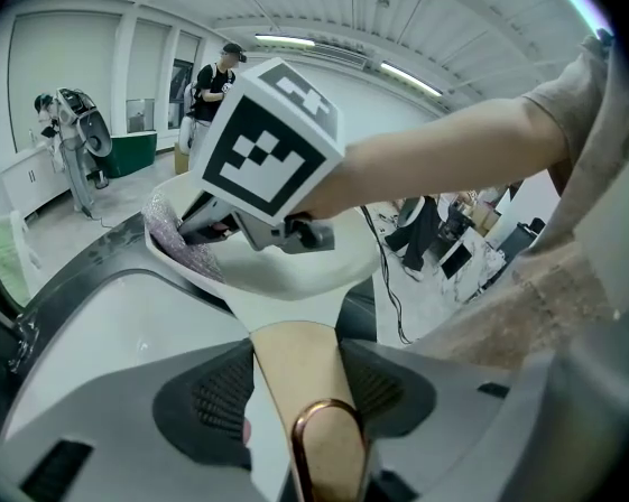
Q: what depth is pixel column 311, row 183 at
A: around 0.094 meters
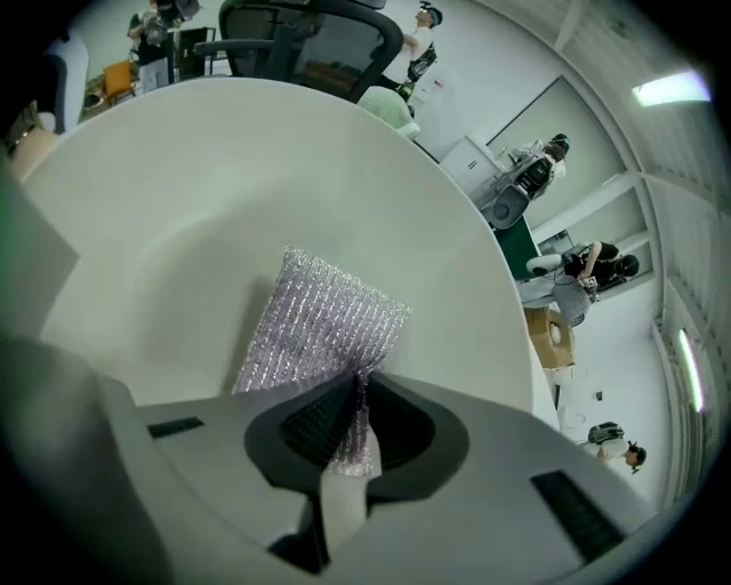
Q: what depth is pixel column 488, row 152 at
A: around 1.673 meters
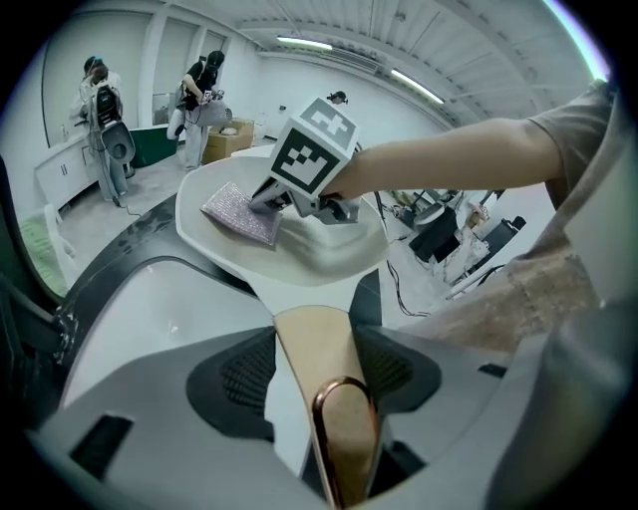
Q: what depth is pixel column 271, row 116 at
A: around 3.332 meters
